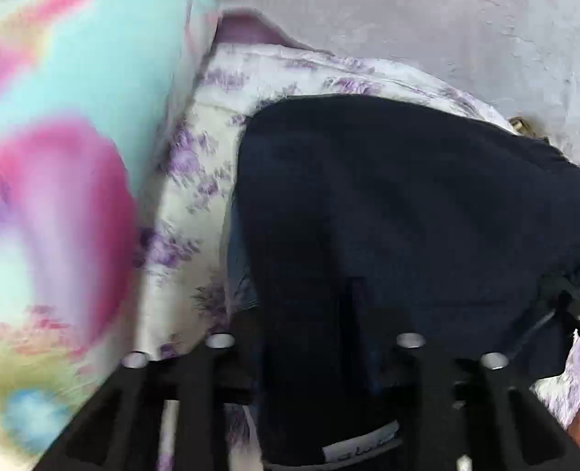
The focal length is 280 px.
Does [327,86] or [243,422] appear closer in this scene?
[243,422]

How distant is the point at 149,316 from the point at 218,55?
1.009 ft

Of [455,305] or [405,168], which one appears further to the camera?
[405,168]

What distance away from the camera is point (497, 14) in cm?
19.2

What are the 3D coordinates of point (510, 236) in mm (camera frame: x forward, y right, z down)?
(118, 118, 2)

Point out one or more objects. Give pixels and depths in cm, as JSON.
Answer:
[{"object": "dark pants", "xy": [407, 212], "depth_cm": 13.0}]

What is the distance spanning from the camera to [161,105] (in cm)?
18.6

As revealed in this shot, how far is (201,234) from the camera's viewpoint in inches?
9.56

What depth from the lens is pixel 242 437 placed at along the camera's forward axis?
0.607 ft

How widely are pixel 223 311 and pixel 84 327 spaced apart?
0.396 ft

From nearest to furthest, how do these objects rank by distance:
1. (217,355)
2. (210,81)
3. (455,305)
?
(217,355), (455,305), (210,81)

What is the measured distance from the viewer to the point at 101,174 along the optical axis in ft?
0.437

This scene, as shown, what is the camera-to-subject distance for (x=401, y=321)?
0.081m

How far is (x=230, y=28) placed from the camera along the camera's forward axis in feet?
0.956

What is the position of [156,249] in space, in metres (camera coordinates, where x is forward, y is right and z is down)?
(0.221, -0.113, 0.013)

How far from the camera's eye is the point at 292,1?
25.2cm

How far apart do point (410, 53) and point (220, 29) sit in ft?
0.823
